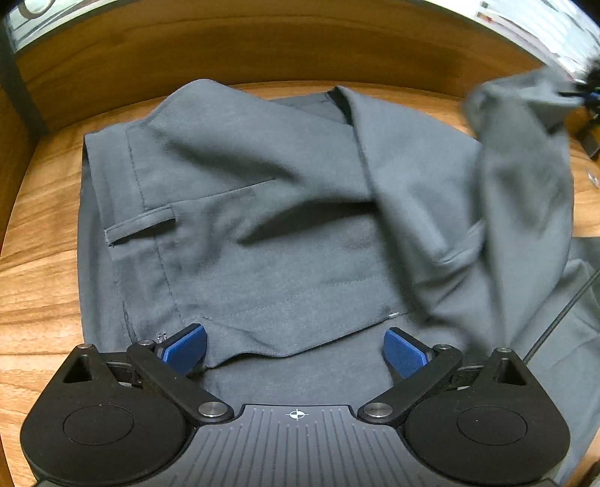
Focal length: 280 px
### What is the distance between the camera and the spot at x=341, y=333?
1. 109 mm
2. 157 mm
2

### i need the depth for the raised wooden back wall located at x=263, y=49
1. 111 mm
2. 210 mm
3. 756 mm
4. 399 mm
2

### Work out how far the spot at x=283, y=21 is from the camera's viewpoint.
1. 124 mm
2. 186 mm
2

